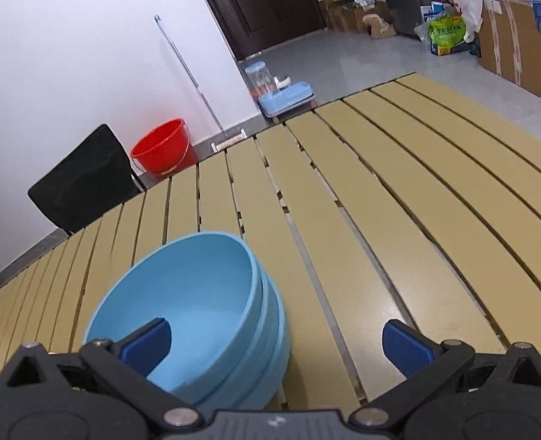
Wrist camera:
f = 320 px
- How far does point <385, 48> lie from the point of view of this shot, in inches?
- Its depth is about 85.8 in.
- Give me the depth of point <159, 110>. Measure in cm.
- About 160.5 cm.
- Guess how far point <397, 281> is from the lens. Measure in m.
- Approximately 0.260 m.
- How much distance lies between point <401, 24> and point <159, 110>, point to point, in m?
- Somewhere around 2.084 m.
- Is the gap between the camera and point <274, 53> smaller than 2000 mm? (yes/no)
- no
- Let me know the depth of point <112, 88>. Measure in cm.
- Approximately 147.4 cm.
